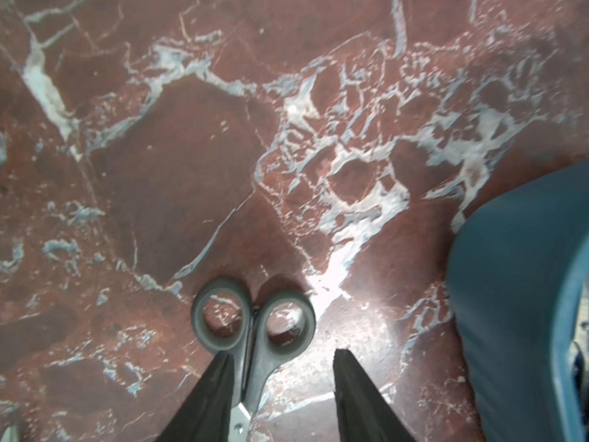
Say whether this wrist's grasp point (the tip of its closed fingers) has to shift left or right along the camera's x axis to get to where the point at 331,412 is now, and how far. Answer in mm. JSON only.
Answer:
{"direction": "right", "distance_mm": 26}

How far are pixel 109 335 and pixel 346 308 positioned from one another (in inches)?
5.02

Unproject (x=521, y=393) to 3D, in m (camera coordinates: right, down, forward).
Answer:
(0.087, 0.062, 0.100)

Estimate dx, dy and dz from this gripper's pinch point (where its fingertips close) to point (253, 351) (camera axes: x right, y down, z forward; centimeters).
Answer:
(-1.8, 1.6, 3.8)

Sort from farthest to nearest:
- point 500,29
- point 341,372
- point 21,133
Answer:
point 500,29, point 21,133, point 341,372

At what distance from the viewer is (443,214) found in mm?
141

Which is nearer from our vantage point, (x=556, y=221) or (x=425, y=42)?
(x=556, y=221)

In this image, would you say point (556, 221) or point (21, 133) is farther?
point (21, 133)

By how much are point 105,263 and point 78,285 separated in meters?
0.017

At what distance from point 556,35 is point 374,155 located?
0.377 feet

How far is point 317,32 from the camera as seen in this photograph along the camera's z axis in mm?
123

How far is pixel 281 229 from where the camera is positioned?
13.1 centimetres

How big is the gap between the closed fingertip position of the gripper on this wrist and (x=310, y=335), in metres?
0.046

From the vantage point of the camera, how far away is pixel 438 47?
13.1cm

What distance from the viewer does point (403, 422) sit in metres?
0.152

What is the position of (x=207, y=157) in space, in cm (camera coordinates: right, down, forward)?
(-4.4, -3.0, 12.3)

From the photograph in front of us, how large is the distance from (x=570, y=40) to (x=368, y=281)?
16.3 centimetres

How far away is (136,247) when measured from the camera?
123mm

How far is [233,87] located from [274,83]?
20 millimetres

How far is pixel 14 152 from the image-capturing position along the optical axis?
0.112 m

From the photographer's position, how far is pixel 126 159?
0.389 feet

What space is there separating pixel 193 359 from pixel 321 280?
8.1 centimetres

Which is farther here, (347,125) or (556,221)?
(347,125)

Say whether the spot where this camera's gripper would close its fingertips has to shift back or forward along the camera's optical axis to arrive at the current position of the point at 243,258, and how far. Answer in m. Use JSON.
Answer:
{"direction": "forward", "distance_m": 0.035}

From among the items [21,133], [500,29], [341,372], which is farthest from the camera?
[500,29]

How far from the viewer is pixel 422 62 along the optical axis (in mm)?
131

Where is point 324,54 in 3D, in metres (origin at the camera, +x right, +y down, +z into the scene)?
(0.015, -0.079, 0.125)
